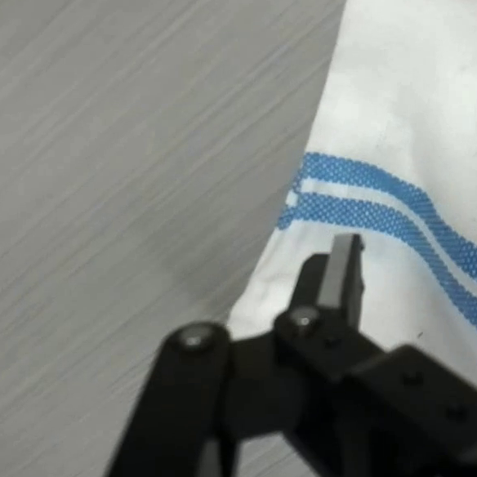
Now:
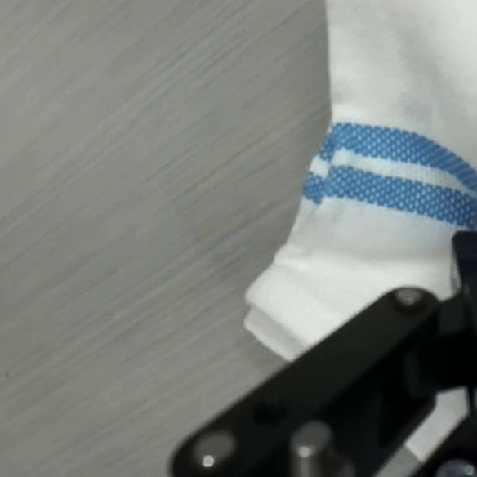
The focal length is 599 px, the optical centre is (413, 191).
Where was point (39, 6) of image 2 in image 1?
[186, 158]
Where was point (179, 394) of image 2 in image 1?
out of view
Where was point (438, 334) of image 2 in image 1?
on the gripper
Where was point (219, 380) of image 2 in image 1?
out of view
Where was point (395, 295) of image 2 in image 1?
on the gripper
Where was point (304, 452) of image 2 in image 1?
on the gripper
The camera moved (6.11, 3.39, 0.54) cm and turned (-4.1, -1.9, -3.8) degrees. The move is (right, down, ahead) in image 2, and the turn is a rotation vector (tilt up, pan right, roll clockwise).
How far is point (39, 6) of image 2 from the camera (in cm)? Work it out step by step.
In image 1: (186, 158)
Lens distortion: small
Corrected for the turn = (186, 158) rotated by (4.1, 1.9, 3.8) degrees = (211, 101)
Shift in x = 211 - 39 = 172 px
Pixels from centre = 211 - 413 = -202 px
Depth = (focal length × move right - pixels from centre × move ahead) / shift = (599 × 6.11 - (-202) × 0.54) / 172 = (3659.89 - (-109.08)) / 172 = 3768.97 / 172 = 21.9 cm
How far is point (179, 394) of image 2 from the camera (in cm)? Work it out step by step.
In image 1: out of view, so can't triangulate
Depth ≈ 26.6 cm
